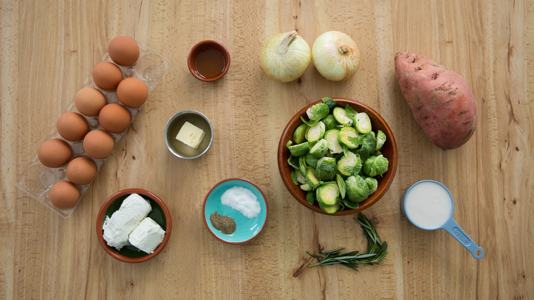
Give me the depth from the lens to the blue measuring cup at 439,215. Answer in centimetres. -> 59.8 centimetres
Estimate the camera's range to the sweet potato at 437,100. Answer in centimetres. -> 56.4 centimetres
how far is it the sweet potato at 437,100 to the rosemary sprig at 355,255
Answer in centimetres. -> 26.3 centimetres
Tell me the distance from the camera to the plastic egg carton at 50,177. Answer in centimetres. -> 62.5 centimetres
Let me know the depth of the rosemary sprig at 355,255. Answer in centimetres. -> 60.5 centimetres
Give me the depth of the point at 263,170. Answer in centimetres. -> 62.4 centimetres
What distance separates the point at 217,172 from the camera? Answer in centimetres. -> 62.5 centimetres
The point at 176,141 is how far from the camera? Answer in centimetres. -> 60.9 centimetres
